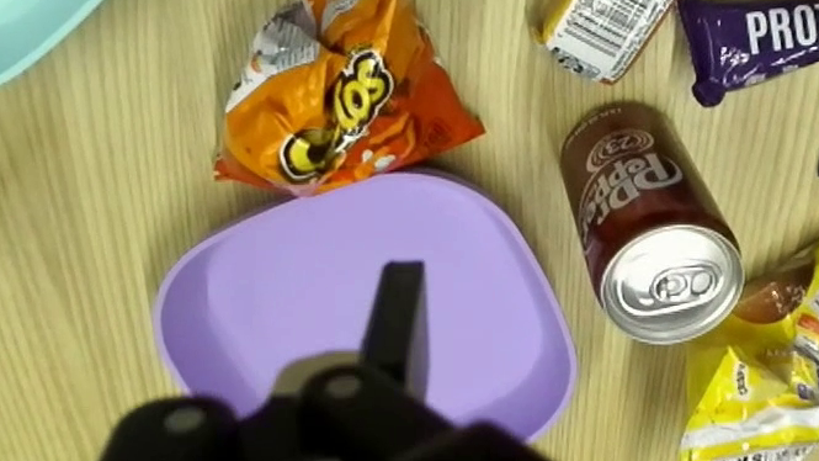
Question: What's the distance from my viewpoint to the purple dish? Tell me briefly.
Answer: The depth of the purple dish is 44.5 centimeters.

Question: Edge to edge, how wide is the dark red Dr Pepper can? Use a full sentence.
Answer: The span of the dark red Dr Pepper can from edge to edge is 5.2 centimeters.

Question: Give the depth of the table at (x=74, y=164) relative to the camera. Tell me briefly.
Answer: The table sits 41.2 centimeters from the camera.

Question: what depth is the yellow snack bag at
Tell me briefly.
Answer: The yellow snack bag sits 43.6 centimeters from the camera.

